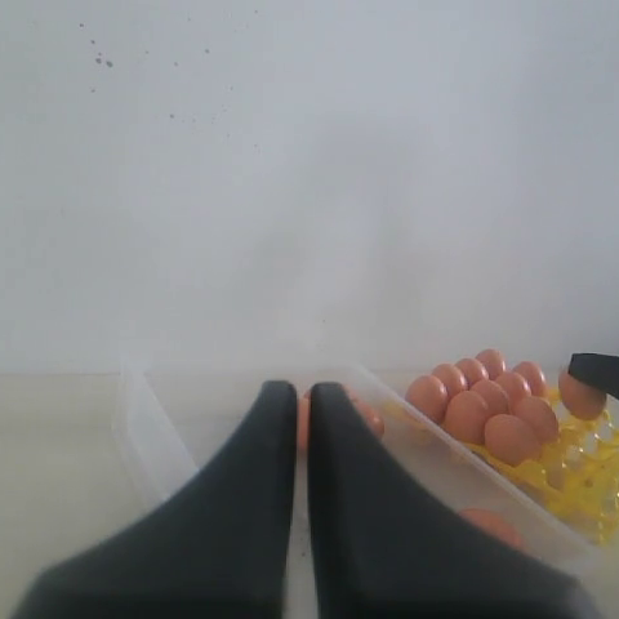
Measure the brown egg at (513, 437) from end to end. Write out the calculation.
Physical size: about 4.3 cm
Edges: (495, 456), (527, 424)
Size in pixels = sqrt((527 - 495)^2 + (456 - 424)^2) = 45 px
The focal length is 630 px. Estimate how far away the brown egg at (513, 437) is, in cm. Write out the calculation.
Depth = focal length * physical size / size in pixels = 630 * 4.3 / 45 = 60.2 cm
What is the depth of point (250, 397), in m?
0.678
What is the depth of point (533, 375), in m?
0.701
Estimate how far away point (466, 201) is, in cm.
73.2
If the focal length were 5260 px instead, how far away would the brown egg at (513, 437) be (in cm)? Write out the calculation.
Depth = focal length * physical size / size in pixels = 5260 * 4.3 / 45 = 502.6 cm
